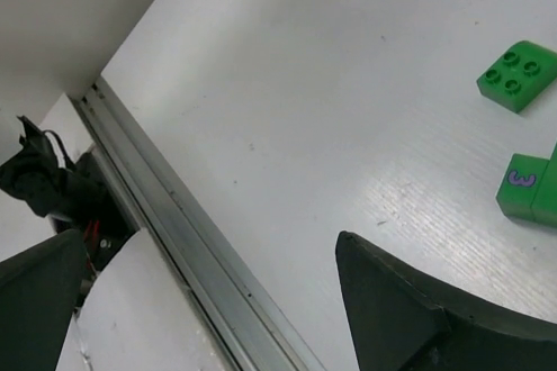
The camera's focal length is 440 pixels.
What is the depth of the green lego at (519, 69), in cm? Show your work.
True size ≈ 3.5 cm
Edge pixels: (505, 54), (540, 92)
Size in the image = √((540 - 505)² + (92 - 54)²) = 52 px
Depth = focal length × true size / size in the image = 440 × 3.5 / 52 = 29.6 cm
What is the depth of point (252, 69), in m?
0.503
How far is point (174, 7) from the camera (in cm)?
66.8
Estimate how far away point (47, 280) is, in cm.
12.1
